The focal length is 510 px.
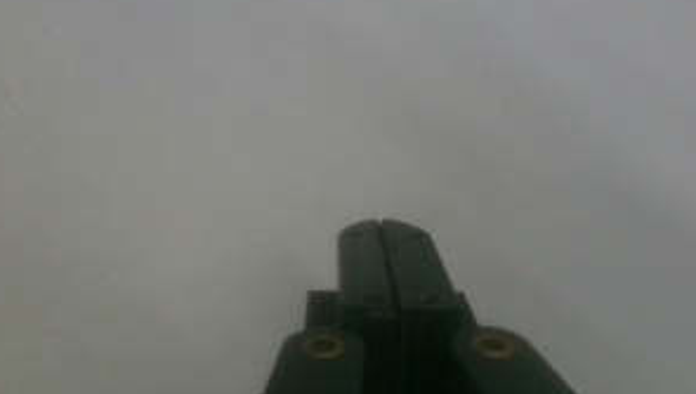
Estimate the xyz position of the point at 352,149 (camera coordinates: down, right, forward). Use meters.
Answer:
(-0.015, 0.001, 0.162)

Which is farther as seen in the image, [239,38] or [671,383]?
[239,38]

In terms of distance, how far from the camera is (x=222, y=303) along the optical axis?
5.66 inches

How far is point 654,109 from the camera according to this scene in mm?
171

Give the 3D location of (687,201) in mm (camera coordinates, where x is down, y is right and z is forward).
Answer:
(2, 104, 159)

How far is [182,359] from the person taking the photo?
0.14m

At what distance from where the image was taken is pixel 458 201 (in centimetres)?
15.7

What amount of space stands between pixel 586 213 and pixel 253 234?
101 mm

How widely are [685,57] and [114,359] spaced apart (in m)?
0.20

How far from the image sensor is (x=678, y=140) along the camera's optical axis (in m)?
0.17

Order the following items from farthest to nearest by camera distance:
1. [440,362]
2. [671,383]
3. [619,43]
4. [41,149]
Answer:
[619,43] > [41,149] > [671,383] > [440,362]

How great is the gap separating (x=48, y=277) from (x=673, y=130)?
0.20 meters

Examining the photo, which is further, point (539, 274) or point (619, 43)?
point (619, 43)

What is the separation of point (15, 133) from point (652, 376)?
204 millimetres

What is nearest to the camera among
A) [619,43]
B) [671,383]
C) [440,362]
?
[440,362]

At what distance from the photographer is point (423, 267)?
0.09 m

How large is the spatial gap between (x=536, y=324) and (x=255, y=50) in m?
0.12

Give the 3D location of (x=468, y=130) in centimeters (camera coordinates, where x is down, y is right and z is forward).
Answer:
(-2.1, 3.8, 16.6)

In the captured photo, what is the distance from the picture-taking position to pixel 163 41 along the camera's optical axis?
17.5 cm

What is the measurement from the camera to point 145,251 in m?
0.15

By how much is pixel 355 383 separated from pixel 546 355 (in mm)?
97

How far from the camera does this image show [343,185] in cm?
15.8

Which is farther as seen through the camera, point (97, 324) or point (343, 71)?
point (343, 71)
